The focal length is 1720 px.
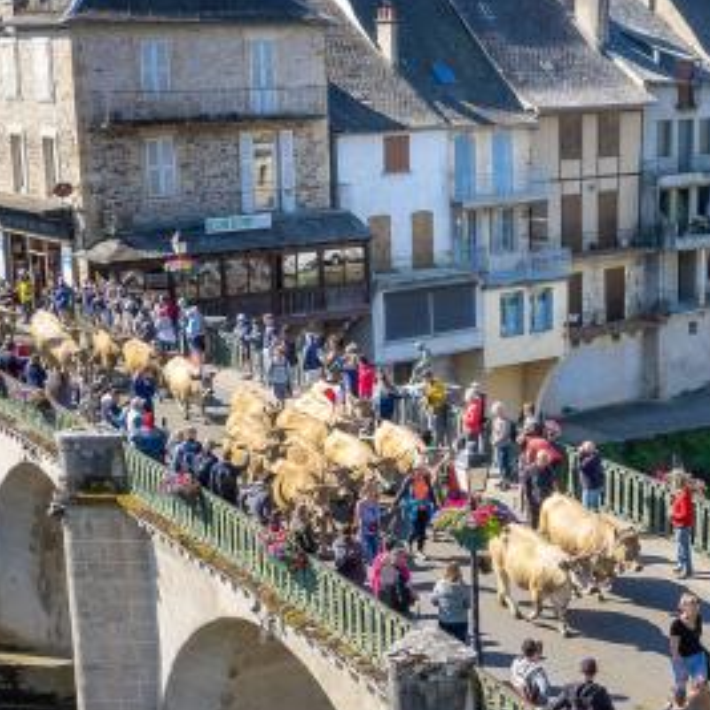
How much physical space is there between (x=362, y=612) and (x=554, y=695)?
2908mm

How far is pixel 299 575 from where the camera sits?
19.5 meters

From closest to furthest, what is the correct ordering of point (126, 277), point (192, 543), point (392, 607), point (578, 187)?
point (392, 607) → point (192, 543) → point (126, 277) → point (578, 187)

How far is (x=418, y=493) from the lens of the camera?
21957 mm

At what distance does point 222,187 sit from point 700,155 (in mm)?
16856

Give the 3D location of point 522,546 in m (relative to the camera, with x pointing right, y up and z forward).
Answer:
(1.96, -2.24, 20.06)

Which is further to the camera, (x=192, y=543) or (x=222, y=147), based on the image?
(x=222, y=147)

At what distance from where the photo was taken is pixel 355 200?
147ft

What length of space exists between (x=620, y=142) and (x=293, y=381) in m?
21.5

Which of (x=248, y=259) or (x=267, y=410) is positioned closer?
(x=267, y=410)

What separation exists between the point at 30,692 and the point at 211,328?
8353 mm

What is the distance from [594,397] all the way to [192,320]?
18.7 meters

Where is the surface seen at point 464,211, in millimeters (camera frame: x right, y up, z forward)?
(2930, 3811, 46403)

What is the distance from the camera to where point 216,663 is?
2421 cm

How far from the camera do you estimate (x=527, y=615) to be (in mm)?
20068

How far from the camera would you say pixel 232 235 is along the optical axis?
4117 cm

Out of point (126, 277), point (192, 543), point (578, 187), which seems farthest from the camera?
point (578, 187)

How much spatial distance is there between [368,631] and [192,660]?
22.3ft

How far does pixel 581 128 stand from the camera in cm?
4894

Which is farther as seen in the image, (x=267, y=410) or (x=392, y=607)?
(x=267, y=410)

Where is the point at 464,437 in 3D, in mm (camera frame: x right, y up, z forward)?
(1693, -1278, 26759)

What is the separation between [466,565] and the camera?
71.4 ft

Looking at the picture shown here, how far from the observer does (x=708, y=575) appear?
2101 cm
